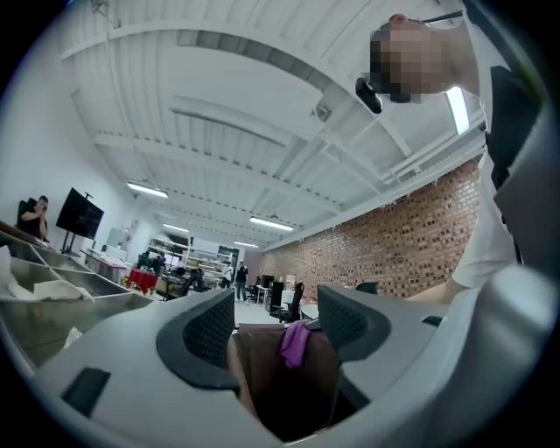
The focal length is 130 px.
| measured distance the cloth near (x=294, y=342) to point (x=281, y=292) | 4.0 meters |
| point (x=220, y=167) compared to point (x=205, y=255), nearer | point (x=220, y=167) |
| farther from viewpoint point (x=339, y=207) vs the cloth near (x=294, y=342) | point (x=339, y=207) |
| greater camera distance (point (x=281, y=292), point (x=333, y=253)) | point (x=281, y=292) |
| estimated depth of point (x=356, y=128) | 1.3 meters |
